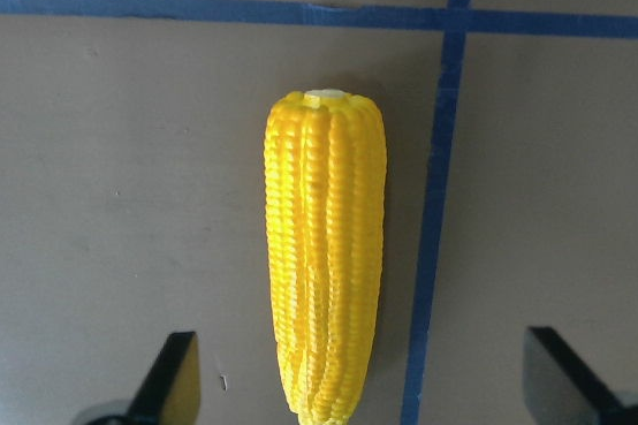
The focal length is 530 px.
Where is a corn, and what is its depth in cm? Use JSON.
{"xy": [326, 145], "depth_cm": 19.9}
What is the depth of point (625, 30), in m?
0.234
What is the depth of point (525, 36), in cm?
23.4
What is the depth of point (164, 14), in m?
0.227
